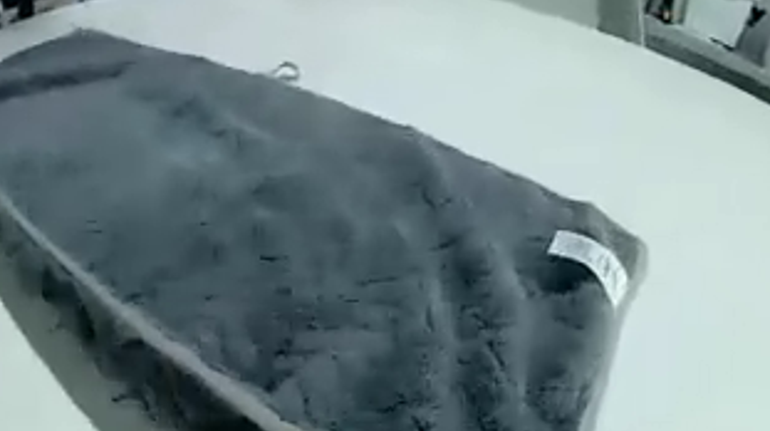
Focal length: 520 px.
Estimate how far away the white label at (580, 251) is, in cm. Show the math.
Physical size ≈ 4.7 cm
Edge pixels: (556, 232), (626, 288)
Apparent size = √((626 − 556)² + (288 − 232)²) = 90 px
Depth = focal length × physical size / apparent size = 520 × 4.7 / 90 = 27.2 cm
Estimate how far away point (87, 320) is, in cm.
18.3
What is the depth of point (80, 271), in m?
0.179
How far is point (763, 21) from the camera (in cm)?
194.6
